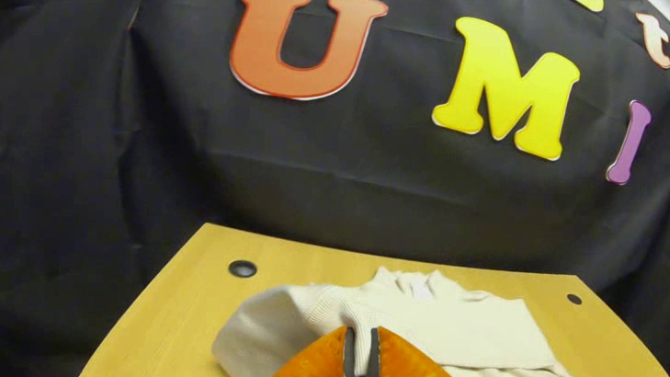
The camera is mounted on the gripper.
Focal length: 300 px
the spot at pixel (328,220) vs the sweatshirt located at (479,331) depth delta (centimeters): 24.3
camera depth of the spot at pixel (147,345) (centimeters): 26.6
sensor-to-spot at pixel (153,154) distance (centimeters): 58.5
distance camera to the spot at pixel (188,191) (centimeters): 62.4
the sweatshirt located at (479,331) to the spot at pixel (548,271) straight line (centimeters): 46.1
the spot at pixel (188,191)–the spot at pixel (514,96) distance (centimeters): 76.7
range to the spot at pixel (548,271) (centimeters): 65.2
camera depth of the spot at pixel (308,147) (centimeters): 58.5
